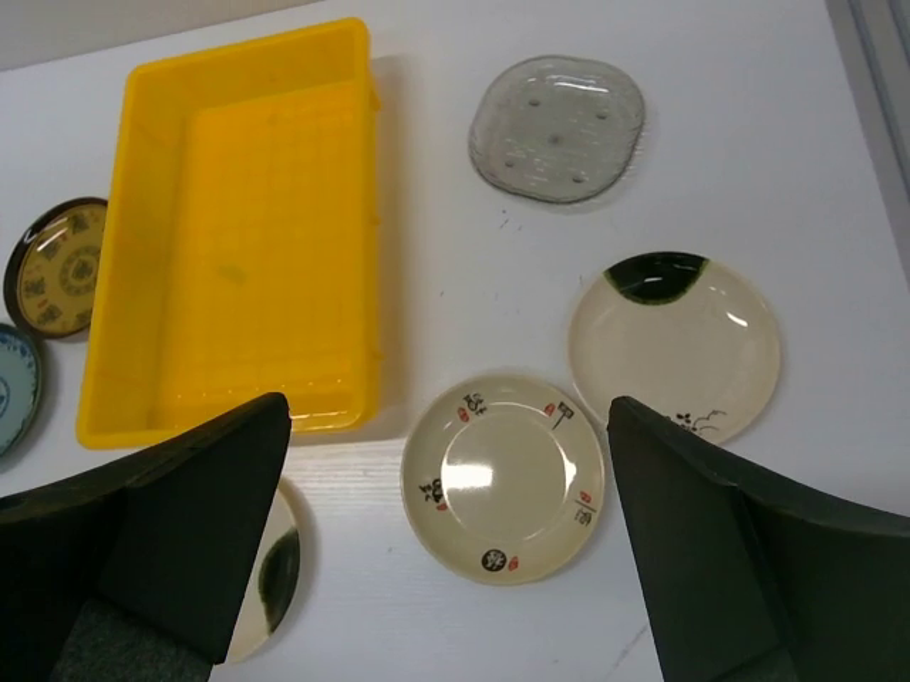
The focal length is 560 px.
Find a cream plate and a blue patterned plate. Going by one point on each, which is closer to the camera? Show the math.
Cream plate: pixel (504, 461), depth ~ 42.8 cm
Blue patterned plate: pixel (20, 361), depth ~ 54.0 cm
Depths: 42.8 < 54.0
Answer: cream plate
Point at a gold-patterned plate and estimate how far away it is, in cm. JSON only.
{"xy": [51, 269], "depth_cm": 56.5}
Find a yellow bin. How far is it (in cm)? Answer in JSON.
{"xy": [238, 283], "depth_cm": 51.8}
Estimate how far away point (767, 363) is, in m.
0.409
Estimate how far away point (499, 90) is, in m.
0.511
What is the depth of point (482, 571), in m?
0.401
